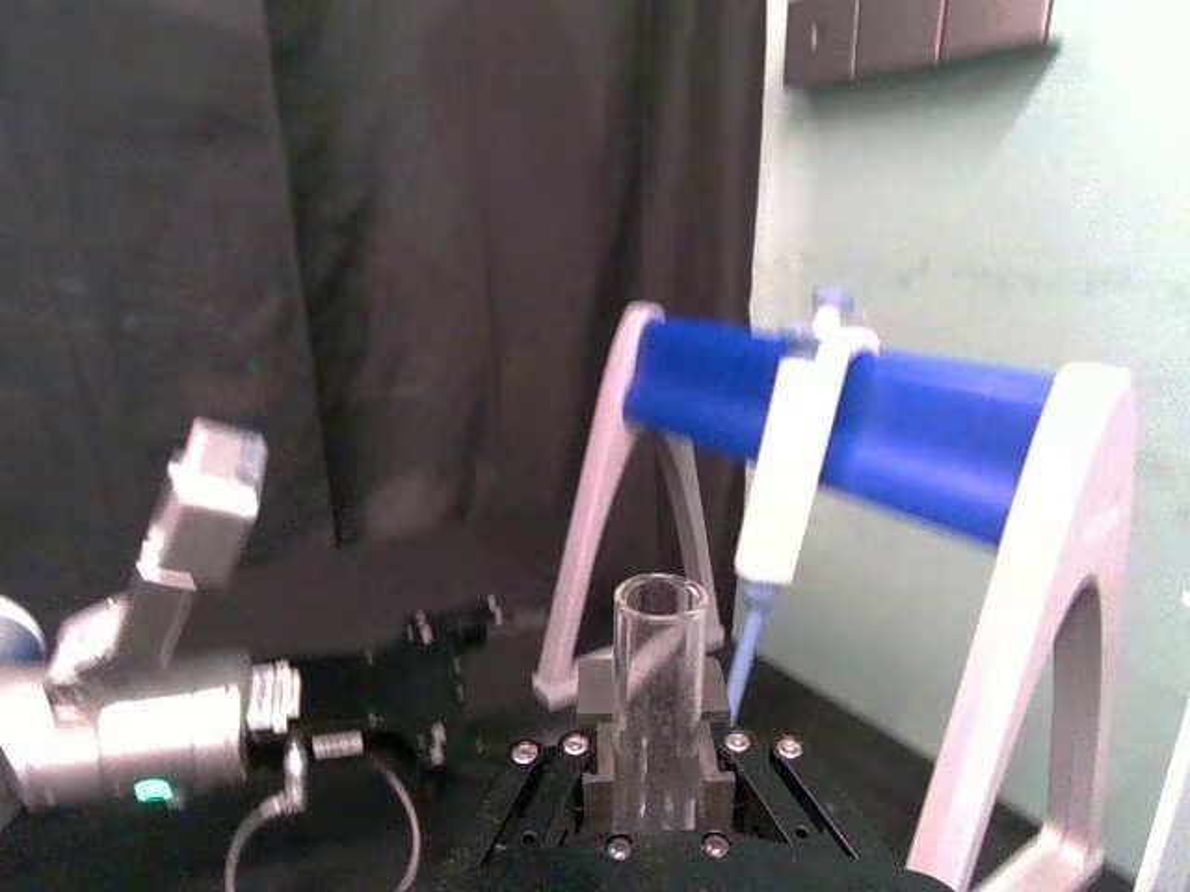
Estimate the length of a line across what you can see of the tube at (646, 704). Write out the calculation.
True span: about 1.7 cm
Edges: (614, 704), (701, 704)
Span in the image = 701 - 614 = 87 px
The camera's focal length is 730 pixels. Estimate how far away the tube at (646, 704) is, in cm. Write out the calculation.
Distance from the camera = focal length * true span / span in the image = 730 * 1.7 / 87 = 14.3 cm
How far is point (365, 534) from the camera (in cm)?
79.2
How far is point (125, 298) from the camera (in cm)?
60.0
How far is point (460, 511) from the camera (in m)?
0.85
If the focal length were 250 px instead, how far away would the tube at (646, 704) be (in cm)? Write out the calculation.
Distance from the camera = focal length * true span / span in the image = 250 * 1.7 / 87 = 4.9 cm
